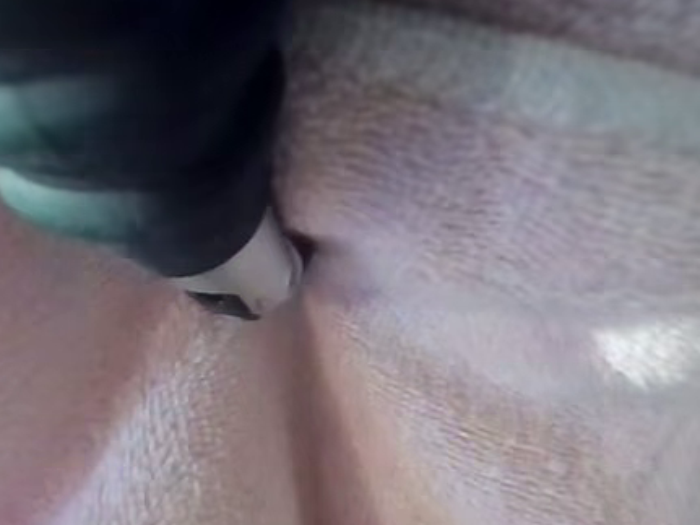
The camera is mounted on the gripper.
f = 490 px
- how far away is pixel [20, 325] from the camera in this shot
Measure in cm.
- 7.2 centimeters
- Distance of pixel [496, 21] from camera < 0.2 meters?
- yes
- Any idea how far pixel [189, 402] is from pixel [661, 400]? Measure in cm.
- 8.5 centimeters
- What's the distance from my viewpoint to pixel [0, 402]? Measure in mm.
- 76 millimeters
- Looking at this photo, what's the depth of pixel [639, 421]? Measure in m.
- 0.099 meters
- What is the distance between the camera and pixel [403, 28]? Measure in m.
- 0.071 meters
